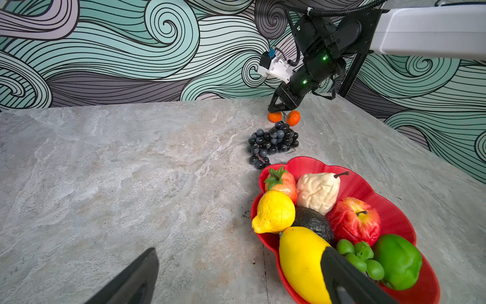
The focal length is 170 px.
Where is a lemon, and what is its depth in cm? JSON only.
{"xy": [274, 219], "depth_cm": 22.0}
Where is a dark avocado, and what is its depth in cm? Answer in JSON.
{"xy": [309, 219], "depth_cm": 24.7}
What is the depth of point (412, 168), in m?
0.459
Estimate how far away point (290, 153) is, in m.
0.436
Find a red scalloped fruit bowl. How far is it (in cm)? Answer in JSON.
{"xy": [424, 293], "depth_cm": 20.7}
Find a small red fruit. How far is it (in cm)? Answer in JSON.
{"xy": [355, 221], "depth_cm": 24.3}
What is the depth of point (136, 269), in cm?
7.5
